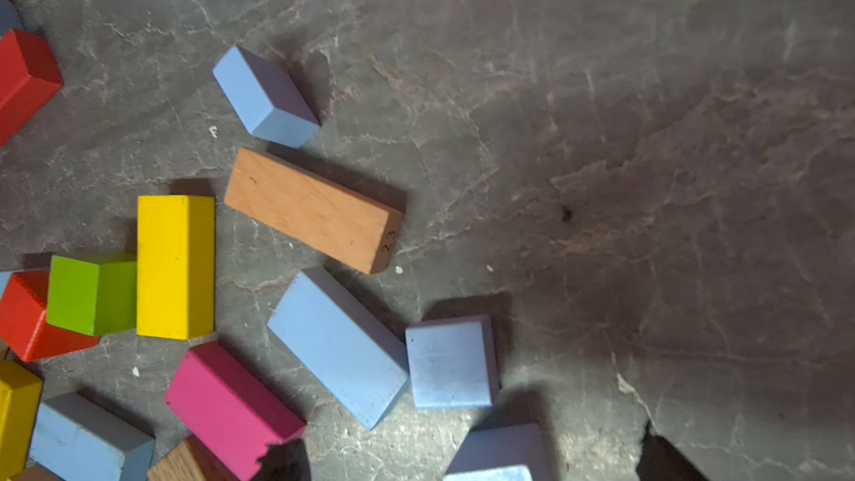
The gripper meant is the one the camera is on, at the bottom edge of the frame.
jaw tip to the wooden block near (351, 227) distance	9.5cm
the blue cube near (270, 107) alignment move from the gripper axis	7.5cm to the left, then 6.1cm up
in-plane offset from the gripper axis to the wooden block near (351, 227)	4.7cm to the left, then 2.1cm up
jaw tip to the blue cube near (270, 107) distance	13.3cm
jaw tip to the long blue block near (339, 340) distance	8.2cm
